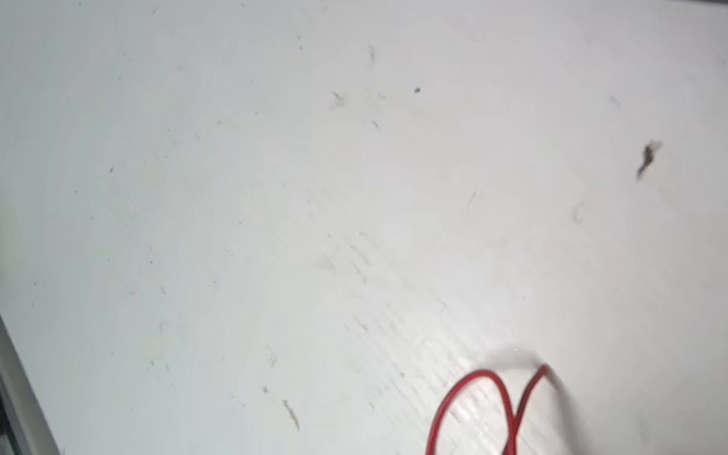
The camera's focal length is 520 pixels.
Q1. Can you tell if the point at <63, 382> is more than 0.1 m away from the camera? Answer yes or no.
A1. yes

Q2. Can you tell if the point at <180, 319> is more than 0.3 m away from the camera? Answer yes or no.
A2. no

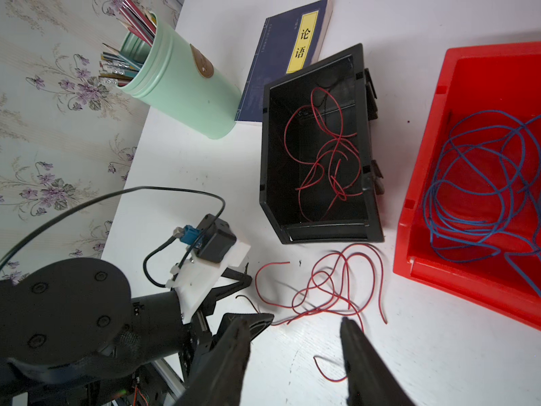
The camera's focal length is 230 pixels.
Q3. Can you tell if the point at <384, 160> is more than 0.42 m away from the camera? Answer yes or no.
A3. no

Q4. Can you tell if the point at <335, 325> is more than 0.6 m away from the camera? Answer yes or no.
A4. no

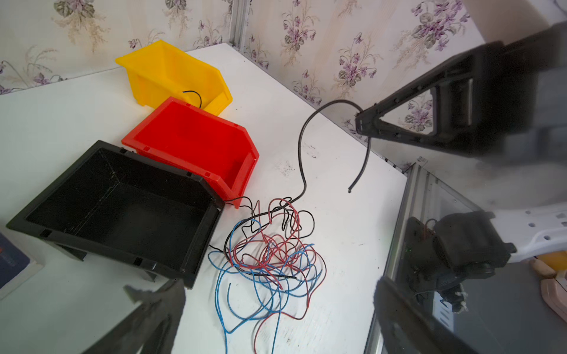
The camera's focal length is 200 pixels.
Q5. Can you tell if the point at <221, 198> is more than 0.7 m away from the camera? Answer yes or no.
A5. no

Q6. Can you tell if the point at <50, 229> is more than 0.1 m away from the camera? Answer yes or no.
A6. yes

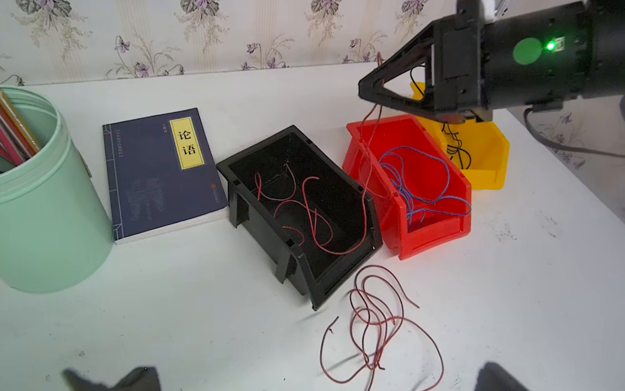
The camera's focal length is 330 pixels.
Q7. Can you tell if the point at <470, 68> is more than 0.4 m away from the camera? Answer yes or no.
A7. no

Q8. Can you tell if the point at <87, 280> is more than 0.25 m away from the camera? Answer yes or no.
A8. yes

